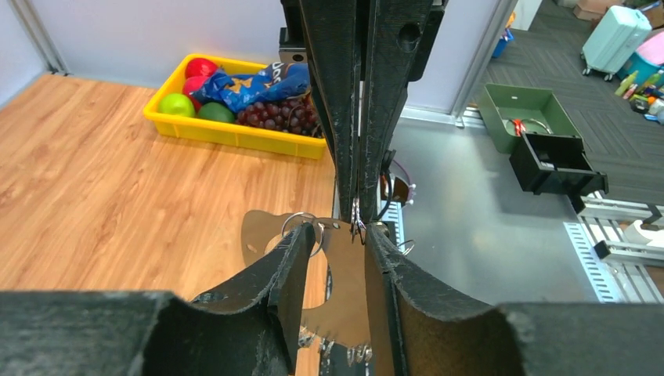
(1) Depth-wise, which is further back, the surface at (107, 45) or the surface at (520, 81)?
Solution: the surface at (520, 81)
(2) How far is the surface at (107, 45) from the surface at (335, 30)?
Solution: 934 mm
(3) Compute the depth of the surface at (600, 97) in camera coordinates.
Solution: 2798 mm
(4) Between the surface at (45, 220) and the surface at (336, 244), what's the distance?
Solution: 609 mm
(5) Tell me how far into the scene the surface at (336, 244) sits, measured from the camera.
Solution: 166 mm
